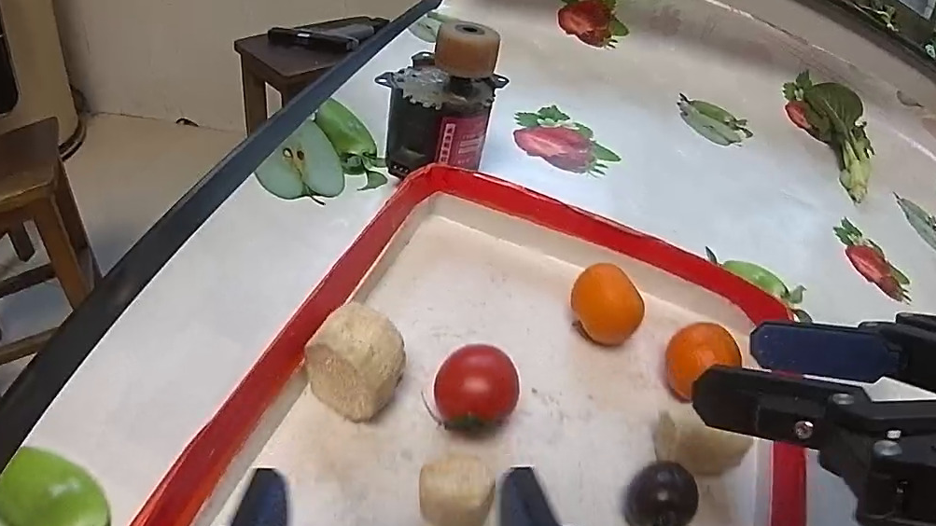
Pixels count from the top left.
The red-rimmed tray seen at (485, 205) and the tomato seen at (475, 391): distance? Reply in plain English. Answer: Best guess: 12.3 cm.
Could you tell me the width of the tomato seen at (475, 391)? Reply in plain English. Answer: It measures about 3.1 cm.
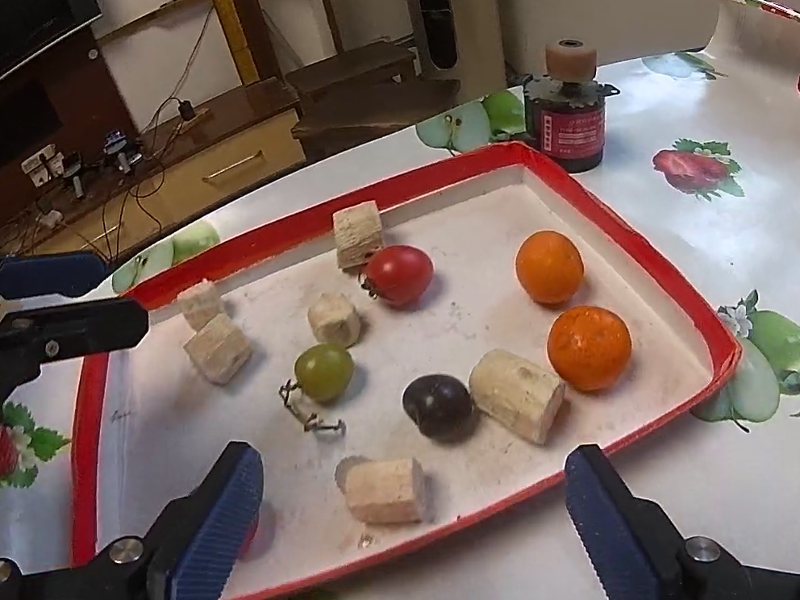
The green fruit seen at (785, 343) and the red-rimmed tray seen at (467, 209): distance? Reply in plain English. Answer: Best guess: 20.7 cm.
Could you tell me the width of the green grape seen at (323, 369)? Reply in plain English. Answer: It measures about 2.7 cm.
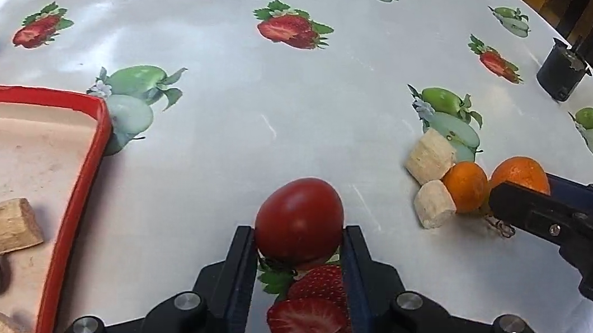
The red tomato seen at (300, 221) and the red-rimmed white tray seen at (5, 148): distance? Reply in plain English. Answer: Best guess: 22.3 cm.
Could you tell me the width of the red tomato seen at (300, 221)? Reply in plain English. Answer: It measures about 2.9 cm.
